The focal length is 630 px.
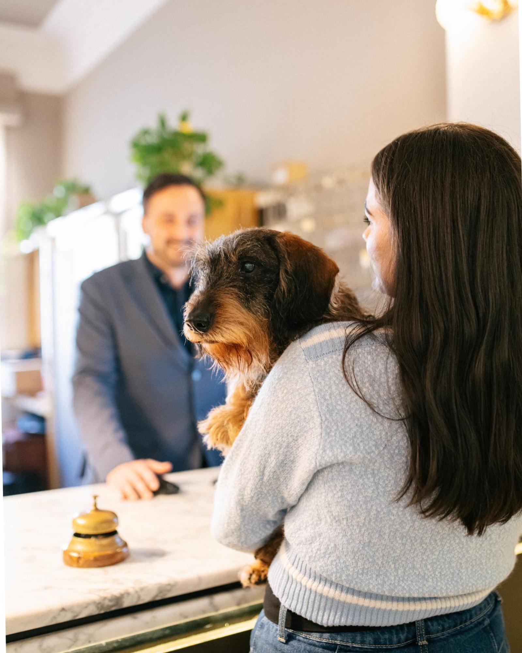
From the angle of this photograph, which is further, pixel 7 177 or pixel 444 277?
pixel 7 177

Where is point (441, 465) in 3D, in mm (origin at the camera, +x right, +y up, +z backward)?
(204, -156, -709)

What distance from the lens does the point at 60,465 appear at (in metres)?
4.59

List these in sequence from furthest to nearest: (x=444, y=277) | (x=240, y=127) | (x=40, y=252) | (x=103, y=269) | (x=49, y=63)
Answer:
1. (x=49, y=63)
2. (x=40, y=252)
3. (x=240, y=127)
4. (x=103, y=269)
5. (x=444, y=277)

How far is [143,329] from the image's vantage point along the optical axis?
2.14m

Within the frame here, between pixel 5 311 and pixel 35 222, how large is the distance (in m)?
1.20

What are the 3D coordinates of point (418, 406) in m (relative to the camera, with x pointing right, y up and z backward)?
(0.18, -0.09, -0.70)

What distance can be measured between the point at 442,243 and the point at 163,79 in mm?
4214

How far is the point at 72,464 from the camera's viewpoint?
4.42 metres

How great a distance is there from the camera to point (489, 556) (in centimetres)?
83

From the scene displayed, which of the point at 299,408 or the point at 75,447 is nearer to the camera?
the point at 299,408

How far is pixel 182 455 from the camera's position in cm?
216

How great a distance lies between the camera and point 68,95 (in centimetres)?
613

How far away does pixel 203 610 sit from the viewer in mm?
1006

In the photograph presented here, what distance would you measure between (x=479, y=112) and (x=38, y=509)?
49.1 inches

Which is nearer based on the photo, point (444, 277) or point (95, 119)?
point (444, 277)

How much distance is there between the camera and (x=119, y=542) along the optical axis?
106cm

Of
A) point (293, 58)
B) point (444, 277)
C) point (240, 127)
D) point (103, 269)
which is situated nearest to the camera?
point (444, 277)

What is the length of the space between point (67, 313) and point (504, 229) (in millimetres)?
4126

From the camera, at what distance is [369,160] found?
2.43 meters

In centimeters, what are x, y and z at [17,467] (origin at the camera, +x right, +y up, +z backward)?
(-181, -105, -467)

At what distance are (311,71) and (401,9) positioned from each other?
2.38 feet

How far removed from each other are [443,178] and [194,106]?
371cm
